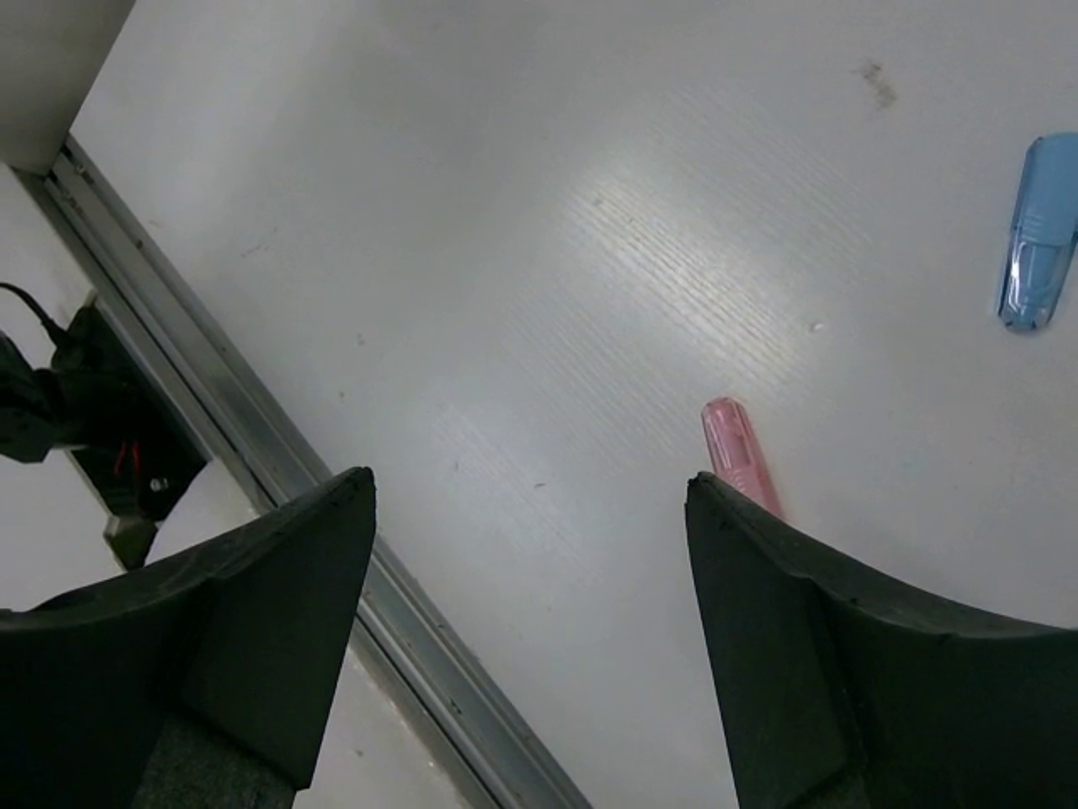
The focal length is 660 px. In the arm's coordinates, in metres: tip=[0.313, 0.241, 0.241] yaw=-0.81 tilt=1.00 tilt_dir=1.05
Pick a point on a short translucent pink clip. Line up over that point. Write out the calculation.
Short translucent pink clip: pixel (738, 464)
Where the gripper would land: (716, 462)
Gap right in the picture: about 0.013 m
Gap up in the picture: about 0.000 m
Picture right, in the arm's axes = (cos(yaw), sin(yaw)) = (cos(-0.81), sin(-0.81)) = (0.689, -0.724)
Picture up, in the arm's axes = (-sin(yaw), cos(yaw)) = (0.724, 0.689)
Move = gap right * picture right + gap up * picture up = 0.013 * (0.689, -0.724) + 0.000 * (0.724, 0.689) = (0.009, -0.009) m
Target = tip + move = (0.313, 0.241) + (0.009, -0.009) = (0.322, 0.232) m
Length of the move = sqrt(0.009^2 + (-0.009)^2) = 0.013 m
Lined up already (within 0.02 m)? 0.013 < 0.02, so yes
